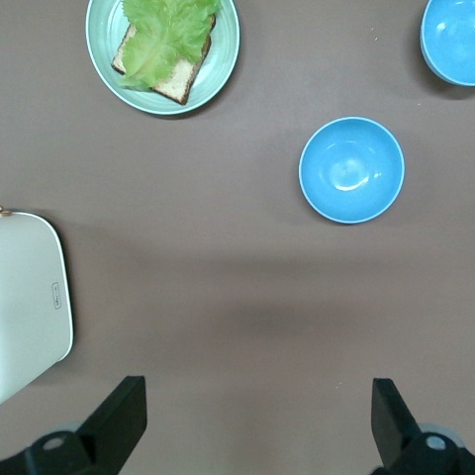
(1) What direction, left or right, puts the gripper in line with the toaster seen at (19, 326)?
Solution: Easy: left.
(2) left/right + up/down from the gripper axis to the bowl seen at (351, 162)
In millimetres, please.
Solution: It's 101 millimetres right and 138 millimetres up.
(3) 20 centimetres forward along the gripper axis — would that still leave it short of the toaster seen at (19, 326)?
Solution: yes
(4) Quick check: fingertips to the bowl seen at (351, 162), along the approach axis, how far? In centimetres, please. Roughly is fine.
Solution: 37 centimetres ahead.
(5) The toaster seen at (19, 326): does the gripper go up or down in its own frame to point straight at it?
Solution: Move down.
